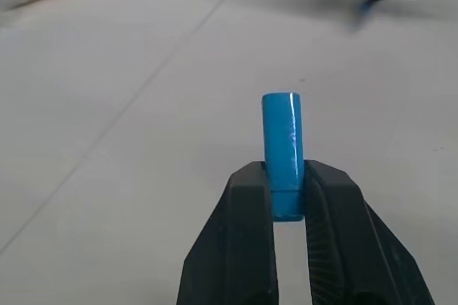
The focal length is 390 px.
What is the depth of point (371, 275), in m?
0.06
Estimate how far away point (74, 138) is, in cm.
29.2
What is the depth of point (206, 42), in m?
0.32
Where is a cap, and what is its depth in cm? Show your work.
Location: (281, 148)
Opposite edges: (281, 92), (286, 220)
Size in the image = sqrt((286 - 281)^2 + (220 - 92)^2) = 128 px
Actual size: about 3.2 cm
Distance = focal length * actual size / size in the image = 390 * 3.2 / 128 = 9.8 cm
